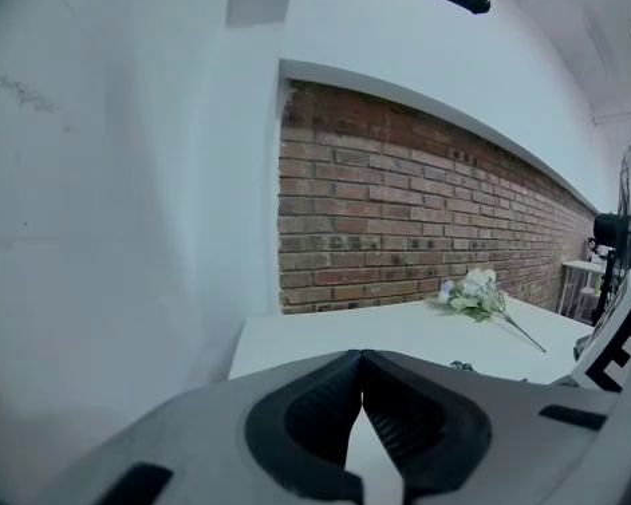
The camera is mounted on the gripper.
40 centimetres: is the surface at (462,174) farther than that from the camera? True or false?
true

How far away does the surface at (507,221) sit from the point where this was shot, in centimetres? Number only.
80.4

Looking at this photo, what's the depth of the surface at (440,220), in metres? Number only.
0.730

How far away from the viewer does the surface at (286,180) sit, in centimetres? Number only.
62.2

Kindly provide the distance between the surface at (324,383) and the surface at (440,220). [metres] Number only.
0.853

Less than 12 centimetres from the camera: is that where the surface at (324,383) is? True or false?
true

